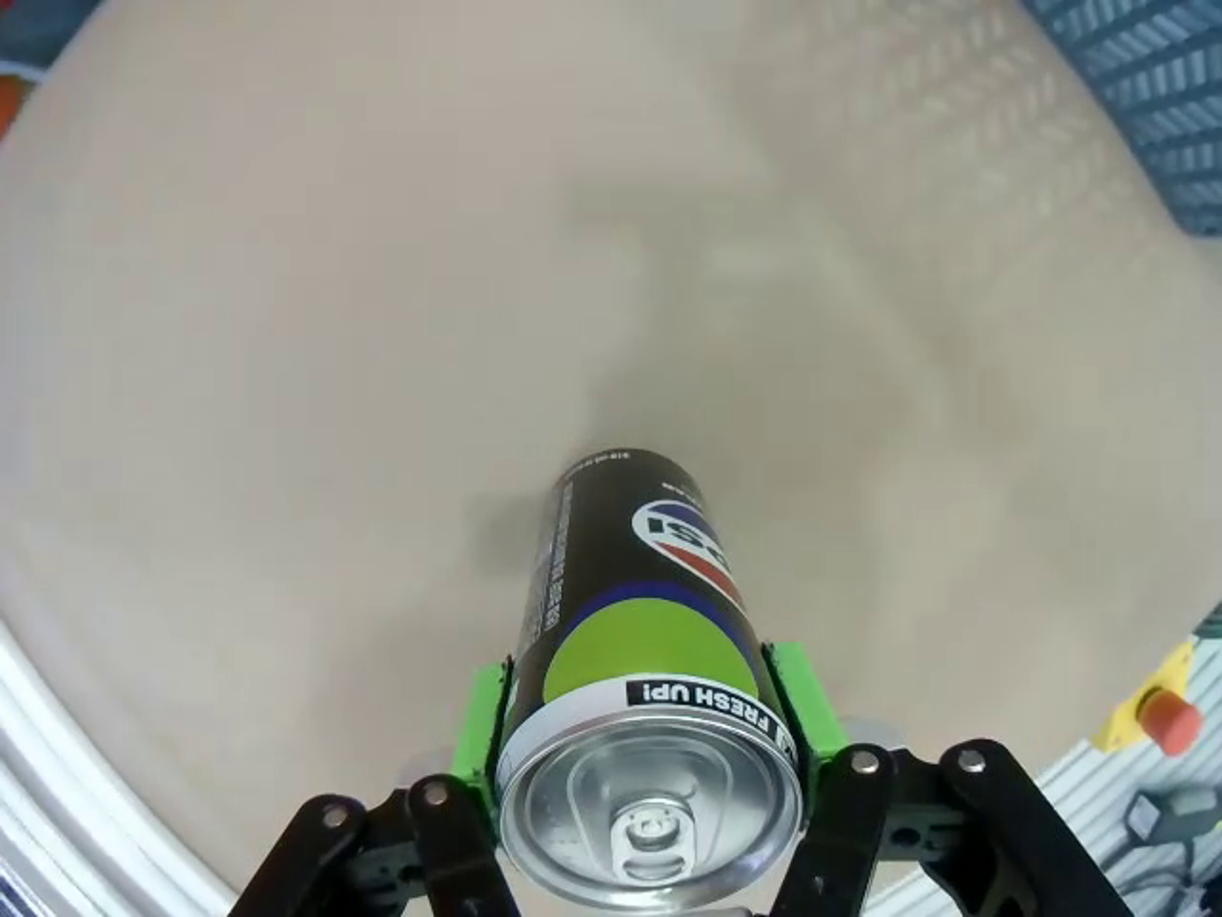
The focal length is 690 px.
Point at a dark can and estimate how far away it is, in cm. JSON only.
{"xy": [646, 765], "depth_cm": 10.8}
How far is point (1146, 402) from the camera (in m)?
0.242
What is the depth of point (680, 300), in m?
0.238
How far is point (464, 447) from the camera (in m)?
0.250
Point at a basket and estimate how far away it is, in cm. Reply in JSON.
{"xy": [1148, 56], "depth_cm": 16.3}
